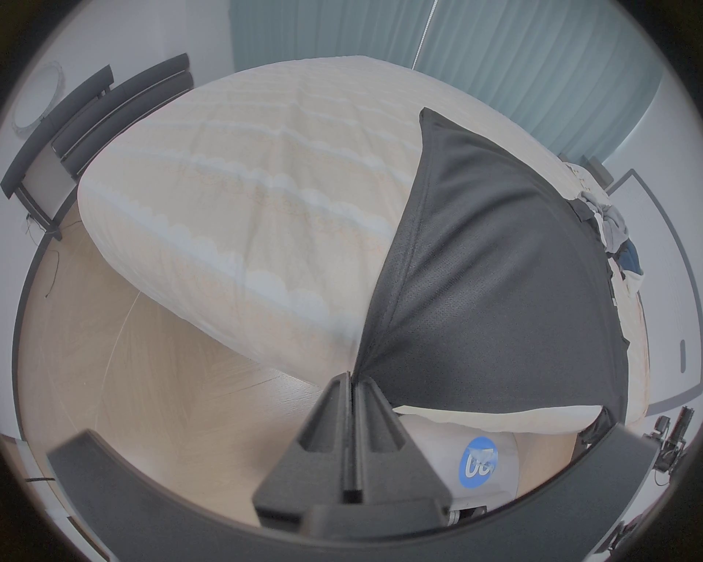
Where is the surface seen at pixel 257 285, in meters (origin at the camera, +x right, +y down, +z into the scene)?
(-0.057, 0.002, 0.109)

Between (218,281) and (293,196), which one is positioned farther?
(293,196)

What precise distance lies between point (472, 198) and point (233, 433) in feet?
2.25

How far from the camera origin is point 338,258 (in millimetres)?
121

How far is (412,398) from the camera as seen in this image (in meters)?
0.11

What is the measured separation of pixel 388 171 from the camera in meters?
0.17

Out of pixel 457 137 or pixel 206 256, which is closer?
pixel 206 256

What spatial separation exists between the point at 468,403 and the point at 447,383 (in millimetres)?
30

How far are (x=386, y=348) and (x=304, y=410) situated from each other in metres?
0.46

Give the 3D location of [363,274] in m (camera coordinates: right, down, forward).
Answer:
(0.008, -0.004, 0.120)

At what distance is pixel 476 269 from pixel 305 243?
0.431 feet

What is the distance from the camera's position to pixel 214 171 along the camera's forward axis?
0.13 m

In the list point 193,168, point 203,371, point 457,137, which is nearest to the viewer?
point 193,168

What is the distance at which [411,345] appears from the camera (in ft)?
0.39

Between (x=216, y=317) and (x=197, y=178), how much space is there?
124 millimetres

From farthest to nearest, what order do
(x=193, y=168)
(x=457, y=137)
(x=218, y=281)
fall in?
1. (x=457, y=137)
2. (x=193, y=168)
3. (x=218, y=281)

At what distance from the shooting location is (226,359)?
44.2 centimetres

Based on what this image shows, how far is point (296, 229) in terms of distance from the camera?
4.84 inches

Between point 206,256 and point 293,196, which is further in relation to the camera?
point 293,196

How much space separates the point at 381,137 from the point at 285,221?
0.17 meters

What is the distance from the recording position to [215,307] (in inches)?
4.40

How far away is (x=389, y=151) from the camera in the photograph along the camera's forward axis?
0.606 feet

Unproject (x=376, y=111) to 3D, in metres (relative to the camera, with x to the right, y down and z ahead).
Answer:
(0.039, -0.262, 0.232)
